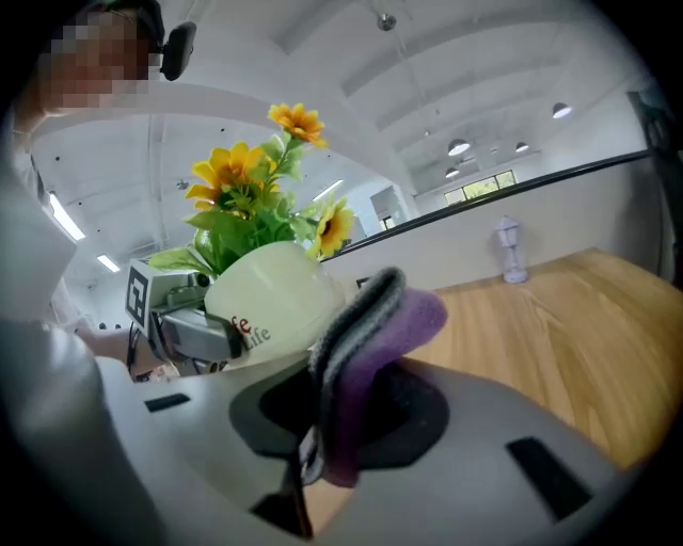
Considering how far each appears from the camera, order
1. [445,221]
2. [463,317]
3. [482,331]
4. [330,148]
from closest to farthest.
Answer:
[482,331] → [463,317] → [445,221] → [330,148]

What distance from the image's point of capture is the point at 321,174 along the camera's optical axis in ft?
14.156

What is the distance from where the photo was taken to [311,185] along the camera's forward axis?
15.298ft

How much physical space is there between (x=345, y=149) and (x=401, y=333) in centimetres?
229.7

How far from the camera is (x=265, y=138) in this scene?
2.295 m

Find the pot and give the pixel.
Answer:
(271,288)

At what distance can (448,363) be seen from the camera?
23.8 cm

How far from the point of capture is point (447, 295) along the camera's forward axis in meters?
0.459

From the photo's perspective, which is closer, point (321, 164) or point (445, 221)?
point (445, 221)

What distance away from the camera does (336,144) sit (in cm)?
158.6

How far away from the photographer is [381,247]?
0.611 metres

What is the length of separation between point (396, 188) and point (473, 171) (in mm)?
3029

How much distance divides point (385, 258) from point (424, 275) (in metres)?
0.159

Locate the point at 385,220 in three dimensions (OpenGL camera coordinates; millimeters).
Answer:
(1368, 1537, -4825)

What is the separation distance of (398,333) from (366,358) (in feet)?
0.057

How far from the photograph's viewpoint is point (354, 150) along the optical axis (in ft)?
6.138

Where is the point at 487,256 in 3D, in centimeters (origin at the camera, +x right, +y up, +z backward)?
(46.7, 4.1, -41.3)

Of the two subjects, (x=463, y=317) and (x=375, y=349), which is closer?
(x=375, y=349)
